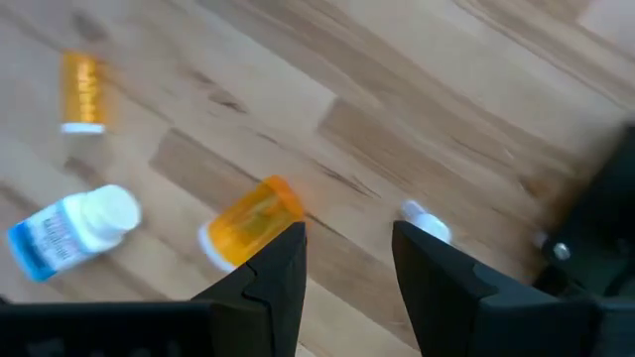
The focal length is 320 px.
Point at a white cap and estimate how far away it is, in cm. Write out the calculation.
Pixel: (111, 209)
Edges: (99, 187), (122, 233)
Span in pixels = √((122 − 99)² + (233 − 187)²) = 51 px
Real span ≈ 3.9 cm
Depth = focal length × real span / span in pixels = 320 × 3.9 / 51 = 24.5 cm
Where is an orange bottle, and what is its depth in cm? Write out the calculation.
Pixel: (248, 226)
Edges: (208, 255), (292, 192)
Span in pixels = √((292 − 208)² + (255 − 192)²) = 105 px
Real span ≈ 7.6 cm
Depth = focal length × real span / span in pixels = 320 × 7.6 / 105 = 23.2 cm
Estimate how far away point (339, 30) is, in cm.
24.1
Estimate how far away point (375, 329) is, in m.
0.260
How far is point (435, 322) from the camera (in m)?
0.076
